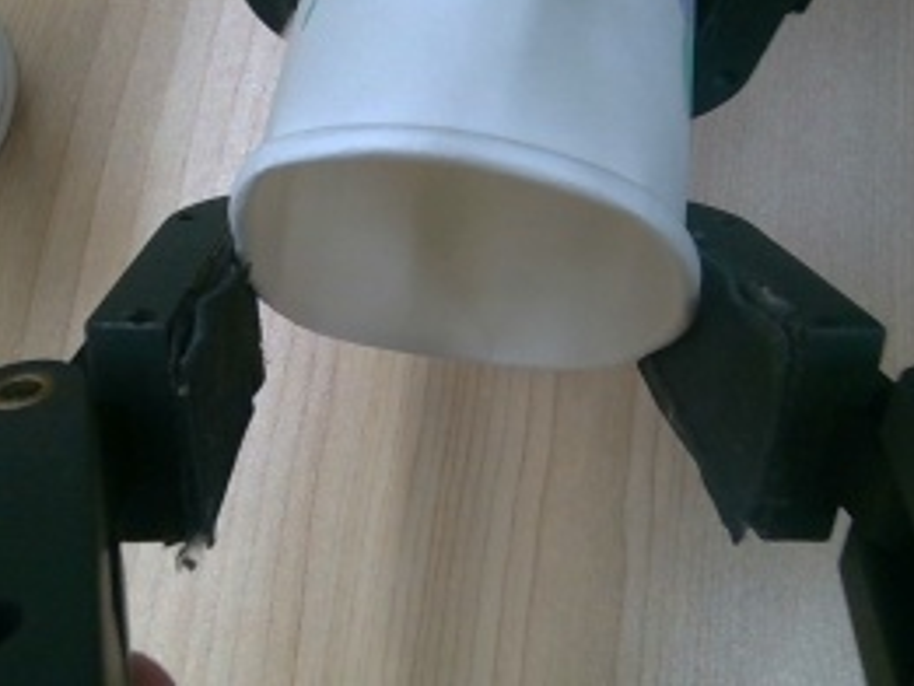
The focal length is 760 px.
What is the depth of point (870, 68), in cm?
18.4
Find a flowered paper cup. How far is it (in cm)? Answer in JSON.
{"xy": [485, 110], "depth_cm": 6.8}
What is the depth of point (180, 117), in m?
0.19
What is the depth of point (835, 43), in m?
0.19
